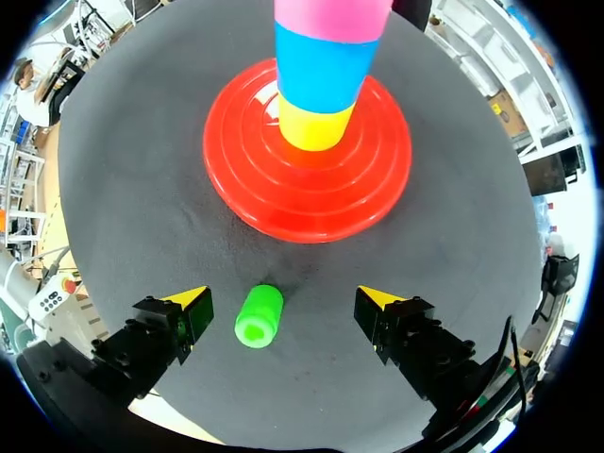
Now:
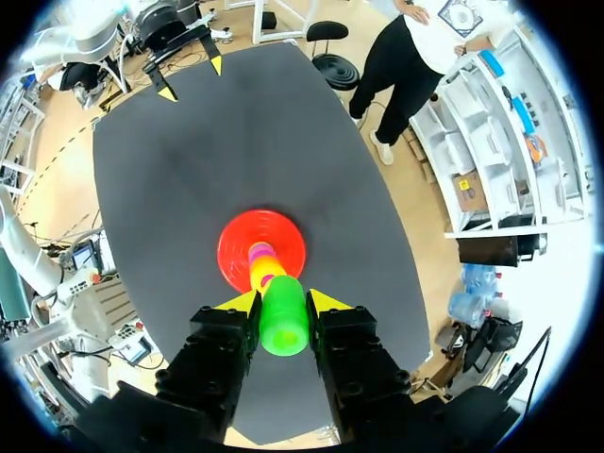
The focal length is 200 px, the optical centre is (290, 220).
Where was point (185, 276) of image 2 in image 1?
[148, 235]
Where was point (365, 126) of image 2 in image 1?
hidden
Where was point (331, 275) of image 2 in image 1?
[450, 166]
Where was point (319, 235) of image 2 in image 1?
[403, 95]
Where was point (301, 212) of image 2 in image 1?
hidden
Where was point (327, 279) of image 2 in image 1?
[448, 176]
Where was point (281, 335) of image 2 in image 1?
moved
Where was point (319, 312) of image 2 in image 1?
on the gripper
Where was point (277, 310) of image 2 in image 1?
moved
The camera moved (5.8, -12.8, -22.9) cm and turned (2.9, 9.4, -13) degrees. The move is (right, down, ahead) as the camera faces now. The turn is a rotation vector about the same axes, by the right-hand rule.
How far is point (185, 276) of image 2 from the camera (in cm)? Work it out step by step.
Match in image 1: (148, 235)
Lens distortion: too large to triangulate
Depth: about 35.9 cm
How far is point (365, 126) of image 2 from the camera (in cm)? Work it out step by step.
Match in image 1: hidden, so can't triangulate
Depth: about 128.6 cm
